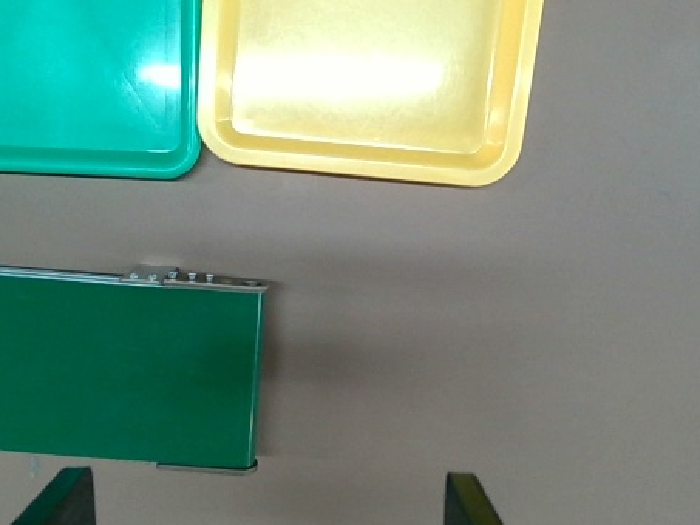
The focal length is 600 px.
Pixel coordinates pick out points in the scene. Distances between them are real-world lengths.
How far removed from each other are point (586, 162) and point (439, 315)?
183 millimetres

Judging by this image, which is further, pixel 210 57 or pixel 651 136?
pixel 651 136

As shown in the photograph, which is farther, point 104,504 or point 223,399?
point 104,504

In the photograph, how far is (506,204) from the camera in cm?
53.1

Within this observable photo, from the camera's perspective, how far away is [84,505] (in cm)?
14.0

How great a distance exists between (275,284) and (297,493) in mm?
205

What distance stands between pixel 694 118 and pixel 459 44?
0.213 m

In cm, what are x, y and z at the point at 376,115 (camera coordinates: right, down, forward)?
(2.2, -12.5, 51.1)

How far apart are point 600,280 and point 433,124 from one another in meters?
0.206

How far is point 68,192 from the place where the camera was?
19.94 inches

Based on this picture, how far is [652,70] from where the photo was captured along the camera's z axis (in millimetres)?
518

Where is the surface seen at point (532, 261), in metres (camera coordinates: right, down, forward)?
(0.161, -0.001, 0.541)

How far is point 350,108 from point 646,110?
0.253 meters

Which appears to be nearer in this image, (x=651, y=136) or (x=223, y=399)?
(x=223, y=399)

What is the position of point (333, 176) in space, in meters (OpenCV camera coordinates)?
(-0.015, -0.074, 0.517)

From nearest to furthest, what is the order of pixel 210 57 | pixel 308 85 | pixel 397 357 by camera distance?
pixel 210 57 < pixel 308 85 < pixel 397 357

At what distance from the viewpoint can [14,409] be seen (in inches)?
18.32

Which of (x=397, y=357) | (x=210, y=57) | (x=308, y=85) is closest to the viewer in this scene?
(x=210, y=57)

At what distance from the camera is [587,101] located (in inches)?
20.45

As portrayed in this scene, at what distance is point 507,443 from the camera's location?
22.43 inches

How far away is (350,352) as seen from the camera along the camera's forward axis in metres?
0.545

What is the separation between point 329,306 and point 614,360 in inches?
10.51

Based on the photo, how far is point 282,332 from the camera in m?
0.538
